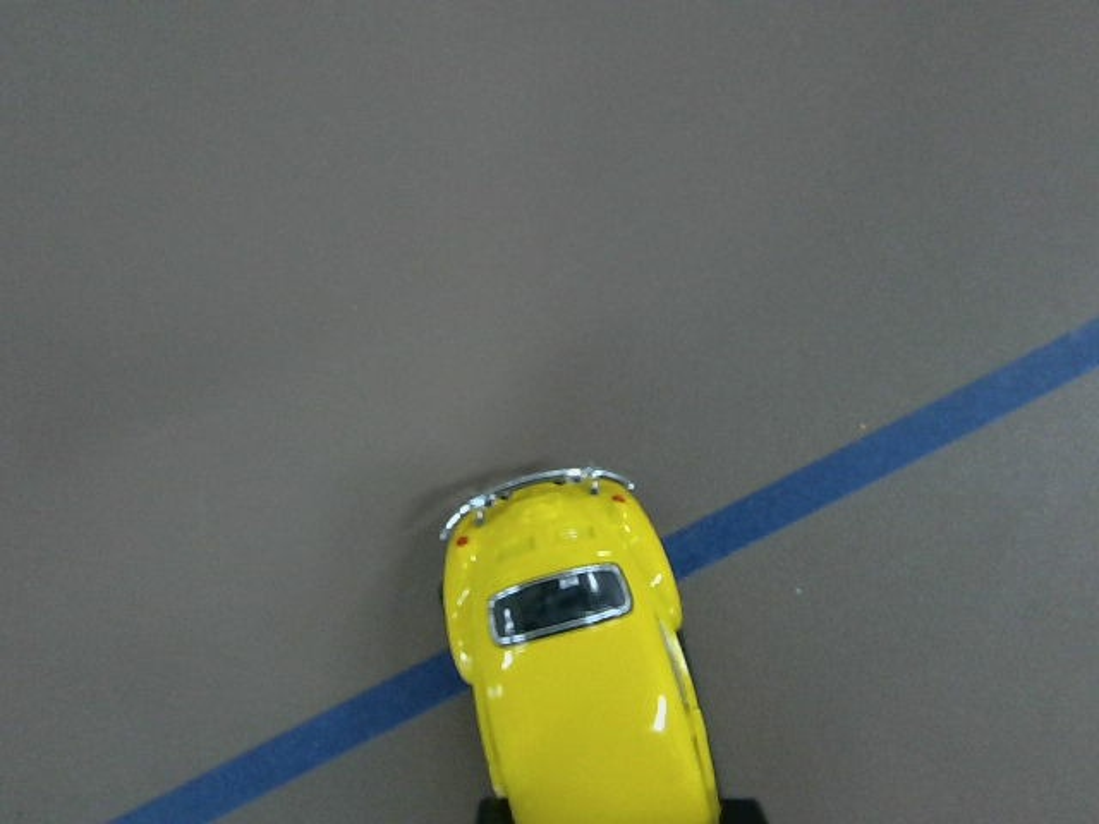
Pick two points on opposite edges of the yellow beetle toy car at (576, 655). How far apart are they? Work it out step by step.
True span ≈ 4.1 cm
Edge pixels: (461, 675), (679, 639)
Span in pixels = √((679 - 461)² + (675 - 639)²) = 221 px
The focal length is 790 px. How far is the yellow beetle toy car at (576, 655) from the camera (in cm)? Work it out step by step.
Distance = focal length × true span / span in pixels = 790 × 4.1 / 221 = 14.7 cm
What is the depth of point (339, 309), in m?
0.19
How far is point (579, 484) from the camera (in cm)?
16.2
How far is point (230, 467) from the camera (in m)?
0.18
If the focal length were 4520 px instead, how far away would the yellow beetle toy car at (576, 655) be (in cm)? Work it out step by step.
Distance = focal length × true span / span in pixels = 4520 × 4.1 / 221 = 83.9 cm
